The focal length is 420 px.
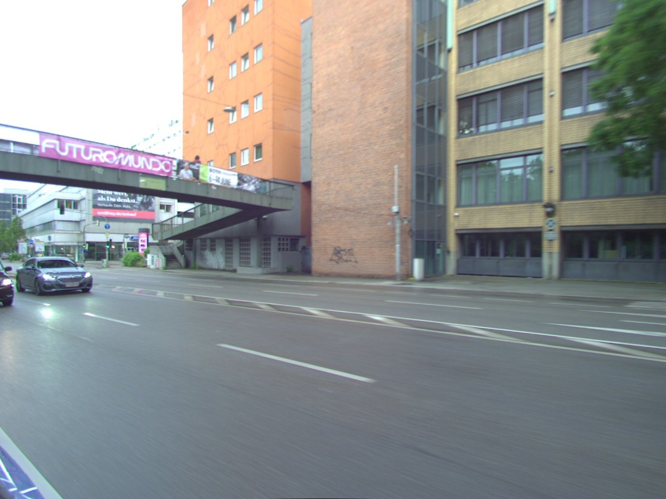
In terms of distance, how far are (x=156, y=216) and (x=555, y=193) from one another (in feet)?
224

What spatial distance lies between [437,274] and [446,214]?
12.6ft

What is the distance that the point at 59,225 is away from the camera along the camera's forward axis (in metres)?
69.2

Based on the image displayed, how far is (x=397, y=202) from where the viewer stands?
76.8 feet

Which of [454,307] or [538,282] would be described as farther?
[538,282]

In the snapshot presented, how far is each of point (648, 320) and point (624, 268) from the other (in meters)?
14.0

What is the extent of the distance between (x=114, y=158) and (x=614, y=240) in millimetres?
24817

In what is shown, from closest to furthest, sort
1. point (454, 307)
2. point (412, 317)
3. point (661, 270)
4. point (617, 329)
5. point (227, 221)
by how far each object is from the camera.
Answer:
point (617, 329) → point (412, 317) → point (454, 307) → point (661, 270) → point (227, 221)

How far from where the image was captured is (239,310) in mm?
10988

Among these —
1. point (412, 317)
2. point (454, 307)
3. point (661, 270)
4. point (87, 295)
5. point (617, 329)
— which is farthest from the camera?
point (661, 270)

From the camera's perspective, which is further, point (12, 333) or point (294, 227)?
point (294, 227)

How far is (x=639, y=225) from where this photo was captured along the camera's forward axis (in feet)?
66.4

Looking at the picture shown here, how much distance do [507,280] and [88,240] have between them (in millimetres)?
66277

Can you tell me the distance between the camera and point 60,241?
6909 cm

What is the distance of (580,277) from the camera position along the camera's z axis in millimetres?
21993

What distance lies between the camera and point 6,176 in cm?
1627

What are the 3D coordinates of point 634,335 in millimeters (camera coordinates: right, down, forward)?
(4978, 1390, 6988)

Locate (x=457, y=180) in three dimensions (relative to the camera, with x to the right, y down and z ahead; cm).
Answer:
(783, -422, 2640)

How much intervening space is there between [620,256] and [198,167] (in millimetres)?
22416

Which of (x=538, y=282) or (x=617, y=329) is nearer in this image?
(x=617, y=329)

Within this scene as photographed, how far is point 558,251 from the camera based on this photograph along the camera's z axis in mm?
22305

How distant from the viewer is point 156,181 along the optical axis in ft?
67.3

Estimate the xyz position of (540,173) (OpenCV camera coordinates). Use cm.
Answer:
(1174, -420, 2377)
